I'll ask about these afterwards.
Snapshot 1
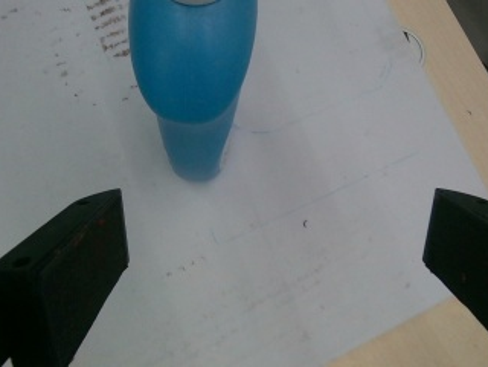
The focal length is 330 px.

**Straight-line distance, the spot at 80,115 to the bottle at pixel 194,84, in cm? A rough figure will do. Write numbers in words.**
Nineteen centimetres.

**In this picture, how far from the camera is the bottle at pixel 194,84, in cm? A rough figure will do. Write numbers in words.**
Thirteen centimetres.

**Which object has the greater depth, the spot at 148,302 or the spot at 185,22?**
The spot at 148,302.

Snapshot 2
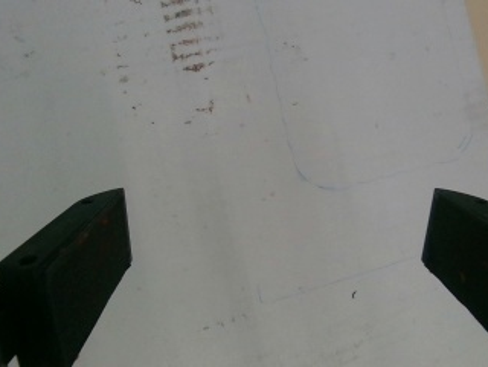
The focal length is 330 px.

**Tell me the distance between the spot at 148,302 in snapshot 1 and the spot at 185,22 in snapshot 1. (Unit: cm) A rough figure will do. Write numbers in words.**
Twenty-one centimetres.

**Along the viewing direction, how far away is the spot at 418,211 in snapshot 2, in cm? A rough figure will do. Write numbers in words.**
Twenty-nine centimetres.

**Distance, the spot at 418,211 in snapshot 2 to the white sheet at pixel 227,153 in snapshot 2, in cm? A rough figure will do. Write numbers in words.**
Seventeen centimetres.

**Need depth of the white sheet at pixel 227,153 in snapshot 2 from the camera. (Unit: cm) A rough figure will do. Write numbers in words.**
Twenty-six centimetres.

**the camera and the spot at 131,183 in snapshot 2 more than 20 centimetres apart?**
Yes.

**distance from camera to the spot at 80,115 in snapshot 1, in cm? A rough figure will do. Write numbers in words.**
Twenty-eight centimetres.

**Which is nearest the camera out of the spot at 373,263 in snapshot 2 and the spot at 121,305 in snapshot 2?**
The spot at 121,305 in snapshot 2.

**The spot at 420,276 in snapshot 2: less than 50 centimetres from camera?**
Yes.

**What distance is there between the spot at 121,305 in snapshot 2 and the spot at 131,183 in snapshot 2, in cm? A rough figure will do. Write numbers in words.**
Nine centimetres.

